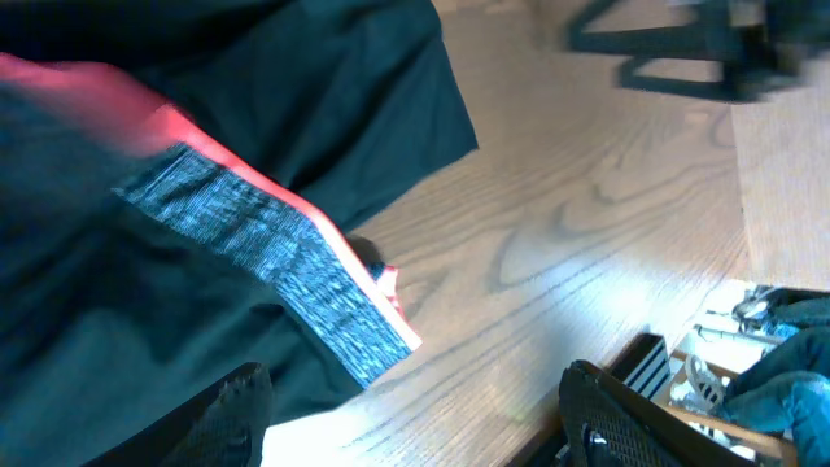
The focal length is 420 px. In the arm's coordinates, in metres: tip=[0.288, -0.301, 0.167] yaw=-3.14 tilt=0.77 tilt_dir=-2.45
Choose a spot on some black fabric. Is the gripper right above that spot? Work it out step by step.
Black fabric: at (313, 79)
Going straight down, the gripper lands at: (252, 305)
Offset right in the picture: about 0.036 m
Offset up in the picture: about 0.119 m
Picture right, in the arm's axes = (cos(yaw), sin(yaw)) = (cos(-3.14), sin(-3.14)) = (-1.000, -0.002)
Picture up, in the arm's axes = (-sin(yaw), cos(yaw)) = (0.002, -1.000)
Move = offset right * picture right + offset up * picture up = 0.036 * (-1.000, -0.002) + 0.119 * (0.002, -1.000) = (-0.036, -0.119) m
New position = tip + move = (0.288, -0.301) + (-0.036, -0.119) = (0.252, -0.420) m
Distance to move = sqrt((-0.036)^2 + (-0.119)^2) = 0.124 m
Lined up (within 0.02 m)? 0.124 >= 0.02, so no
